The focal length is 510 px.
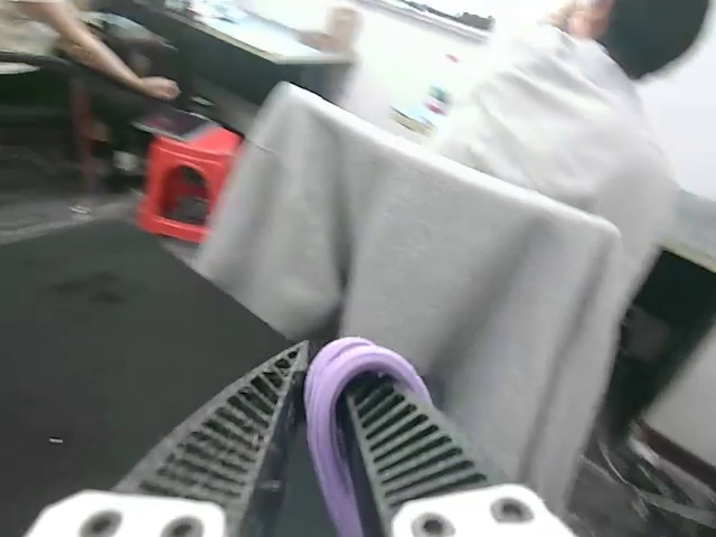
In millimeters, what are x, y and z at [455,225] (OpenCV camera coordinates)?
(134, -49, 649)

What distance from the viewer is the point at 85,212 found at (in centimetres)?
198.9

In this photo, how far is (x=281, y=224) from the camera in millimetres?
786

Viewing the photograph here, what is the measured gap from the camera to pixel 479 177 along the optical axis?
0.630m

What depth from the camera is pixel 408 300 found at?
714mm

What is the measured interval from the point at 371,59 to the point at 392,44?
0.425 ft

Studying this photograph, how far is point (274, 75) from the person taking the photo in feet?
8.001

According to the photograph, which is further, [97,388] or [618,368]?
[618,368]

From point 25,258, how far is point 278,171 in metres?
0.342

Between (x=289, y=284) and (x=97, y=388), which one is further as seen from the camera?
(x=289, y=284)

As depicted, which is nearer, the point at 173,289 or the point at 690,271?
the point at 173,289

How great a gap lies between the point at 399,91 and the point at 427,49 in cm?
22.9

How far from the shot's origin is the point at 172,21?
2.105 m

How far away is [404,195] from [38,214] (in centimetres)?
177.2

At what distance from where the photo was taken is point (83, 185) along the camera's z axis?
2.144 metres

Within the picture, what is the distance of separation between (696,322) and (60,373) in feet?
6.055

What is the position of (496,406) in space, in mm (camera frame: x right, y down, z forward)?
(197, 194, 690)

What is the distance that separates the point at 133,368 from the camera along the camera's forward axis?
20.51 inches

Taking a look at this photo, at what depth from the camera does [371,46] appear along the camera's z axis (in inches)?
95.75

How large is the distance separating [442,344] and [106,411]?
428 millimetres

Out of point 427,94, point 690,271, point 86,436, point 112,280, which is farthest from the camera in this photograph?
point 427,94

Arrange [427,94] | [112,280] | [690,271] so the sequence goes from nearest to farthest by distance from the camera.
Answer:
[112,280], [690,271], [427,94]

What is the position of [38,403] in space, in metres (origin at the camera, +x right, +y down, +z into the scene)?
(-0.284, 0.127, 0.463)
